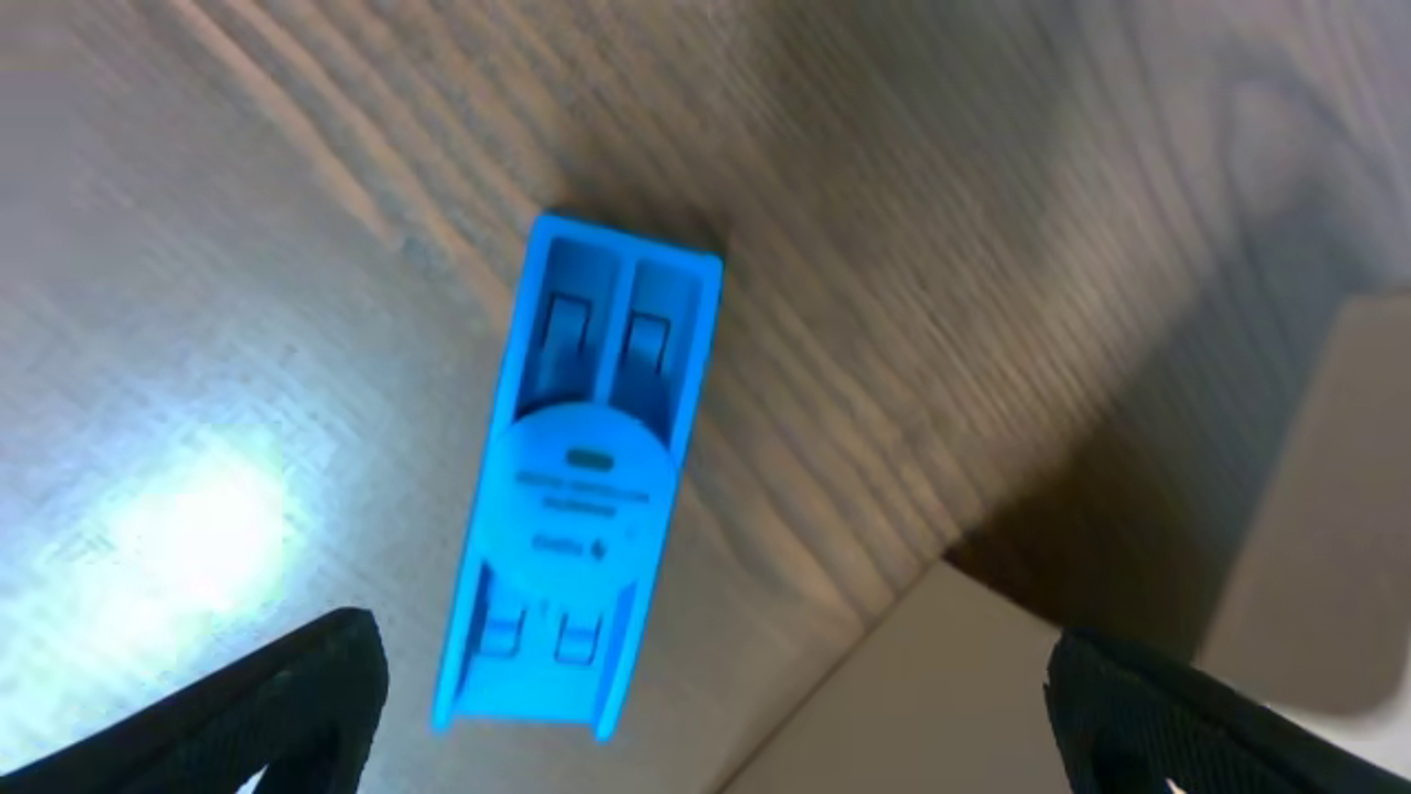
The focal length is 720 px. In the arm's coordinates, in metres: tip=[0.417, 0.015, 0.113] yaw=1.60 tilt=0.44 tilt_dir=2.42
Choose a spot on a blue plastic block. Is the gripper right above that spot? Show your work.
Blue plastic block: pixel (620, 294)
Spot straight below the gripper: (593, 475)
Gap right in the image ≈ 0.009 m
Gap up in the image ≈ 0.047 m
Image right, in the arm's axes = (cos(yaw), sin(yaw)) = (cos(1.60), sin(1.60)) = (-0.029, 1.000)
Image up, in the arm's axes = (-sin(yaw), cos(yaw)) = (-1.000, -0.029)
Move = gap right · image right + gap up · image up = 0.009 · (-0.029, 1.000) + 0.047 · (-1.000, -0.029) = (-0.047, 0.008) m
New position = tip + move = (0.417, 0.015) + (-0.047, 0.008) = (0.370, 0.023) m
Distance to move = √((-0.047)² + 0.008²) = 0.048 m
Lined up (within 0.02 m)? 0.048 ≥ 0.02, so no
